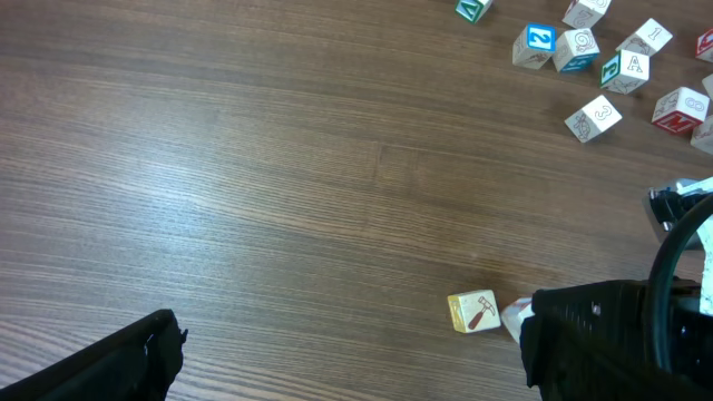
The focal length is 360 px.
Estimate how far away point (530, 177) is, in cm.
35.9
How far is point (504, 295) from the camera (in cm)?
32.7
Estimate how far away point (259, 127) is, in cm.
35.2
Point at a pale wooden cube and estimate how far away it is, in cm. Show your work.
Location: (597, 116)
Edges: (584, 107), (602, 132)
Span in the image = √((602 - 584)² + (132 - 107)²) = 31 px
Real span ≈ 2.9 cm
Depth = focal length × real span / span in the image = 360 × 2.9 / 31 = 33.7 cm
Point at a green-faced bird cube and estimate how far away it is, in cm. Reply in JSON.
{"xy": [625, 70], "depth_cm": 36.3}
